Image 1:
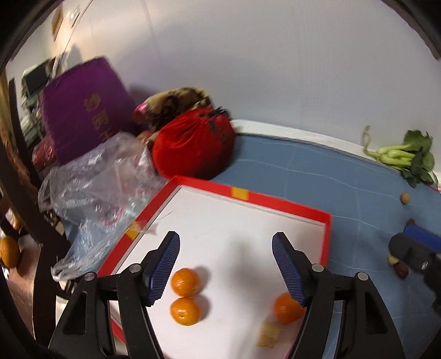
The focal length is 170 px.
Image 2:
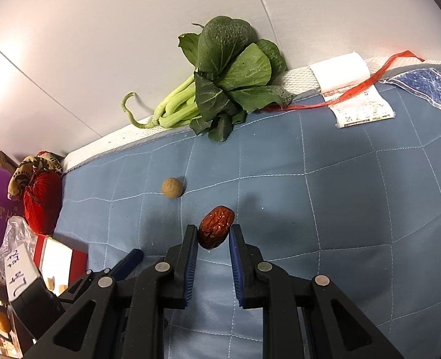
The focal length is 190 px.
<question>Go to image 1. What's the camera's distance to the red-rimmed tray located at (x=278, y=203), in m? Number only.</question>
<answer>0.232</answer>
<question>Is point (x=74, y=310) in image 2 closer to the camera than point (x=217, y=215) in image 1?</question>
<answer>yep</answer>
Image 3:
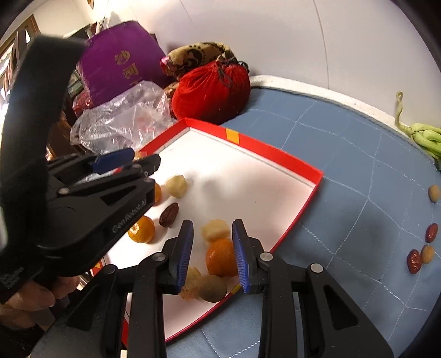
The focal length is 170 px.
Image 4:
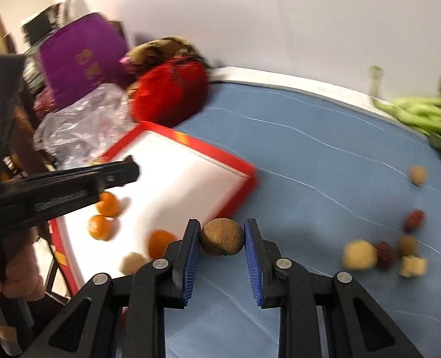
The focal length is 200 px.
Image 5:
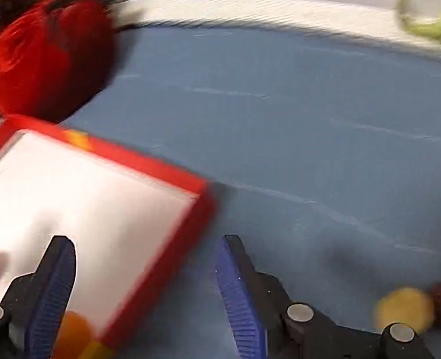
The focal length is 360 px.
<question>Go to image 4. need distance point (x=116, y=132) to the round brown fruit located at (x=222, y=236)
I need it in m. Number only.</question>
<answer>0.358</answer>
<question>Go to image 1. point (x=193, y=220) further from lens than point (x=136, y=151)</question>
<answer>nope</answer>
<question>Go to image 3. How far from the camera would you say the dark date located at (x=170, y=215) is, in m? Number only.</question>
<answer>0.189</answer>
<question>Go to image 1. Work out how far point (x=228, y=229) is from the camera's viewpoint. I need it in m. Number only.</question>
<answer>0.239</answer>
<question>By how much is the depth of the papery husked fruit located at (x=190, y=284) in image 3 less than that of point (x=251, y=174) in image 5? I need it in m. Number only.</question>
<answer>0.130</answer>
